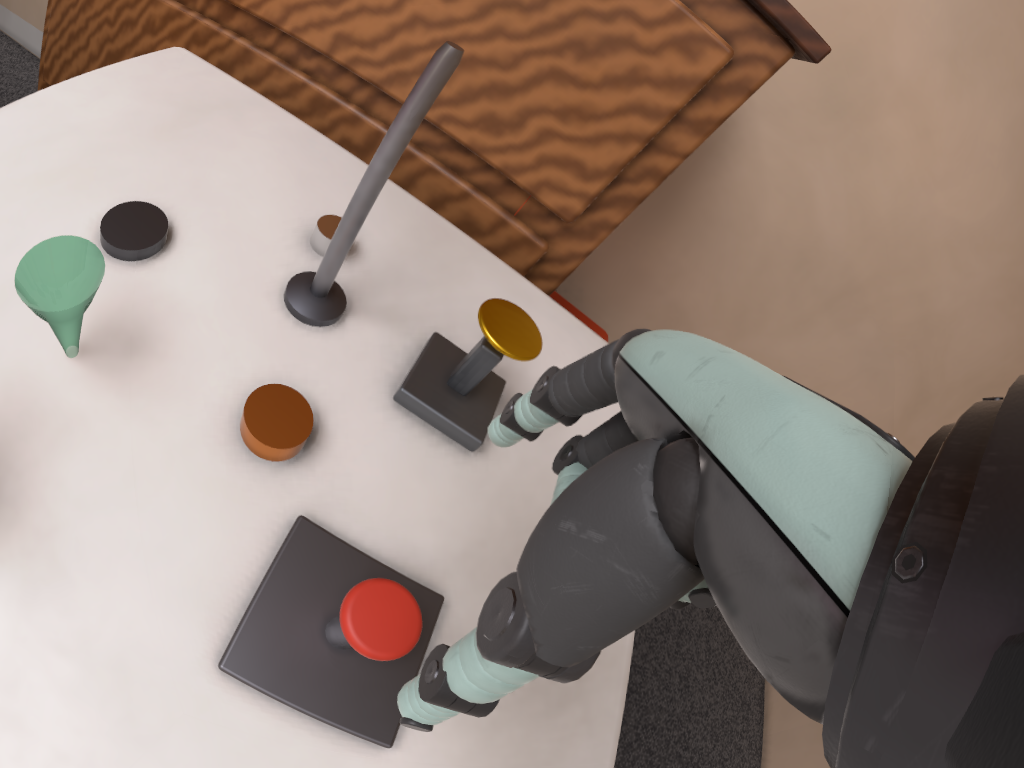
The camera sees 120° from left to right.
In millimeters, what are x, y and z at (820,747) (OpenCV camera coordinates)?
(1081, 1274, 1124)

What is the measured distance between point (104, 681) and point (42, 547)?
0.081 m

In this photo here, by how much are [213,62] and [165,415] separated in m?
0.613

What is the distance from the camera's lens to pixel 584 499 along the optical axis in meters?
0.080

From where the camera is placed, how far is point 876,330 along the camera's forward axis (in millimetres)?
1076

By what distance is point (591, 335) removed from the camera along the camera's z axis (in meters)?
0.609

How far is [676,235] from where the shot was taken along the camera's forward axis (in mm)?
1086

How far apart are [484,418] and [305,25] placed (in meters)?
0.563

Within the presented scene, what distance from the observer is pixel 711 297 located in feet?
3.828

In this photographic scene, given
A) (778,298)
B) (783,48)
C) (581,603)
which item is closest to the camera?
(581,603)

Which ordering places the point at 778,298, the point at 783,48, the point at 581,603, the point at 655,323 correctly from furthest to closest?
the point at 655,323 → the point at 778,298 → the point at 783,48 → the point at 581,603

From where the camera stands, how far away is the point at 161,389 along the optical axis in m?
0.264

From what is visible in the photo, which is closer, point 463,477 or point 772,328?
point 463,477

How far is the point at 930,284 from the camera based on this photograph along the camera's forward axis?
3.078 feet

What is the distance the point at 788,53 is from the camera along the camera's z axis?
1.308ft

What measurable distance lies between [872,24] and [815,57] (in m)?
0.628

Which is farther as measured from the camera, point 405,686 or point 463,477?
point 463,477

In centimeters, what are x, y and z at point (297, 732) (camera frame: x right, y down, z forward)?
(-12.0, 19.5, 20.6)

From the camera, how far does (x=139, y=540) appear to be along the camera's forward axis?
0.691ft

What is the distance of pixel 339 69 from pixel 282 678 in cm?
67.1

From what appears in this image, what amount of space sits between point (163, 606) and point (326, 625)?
9.7 centimetres

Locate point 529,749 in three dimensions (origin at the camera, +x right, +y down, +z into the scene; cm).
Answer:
(1.2, 25.5, 27.4)

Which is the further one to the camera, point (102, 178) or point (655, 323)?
point (655, 323)
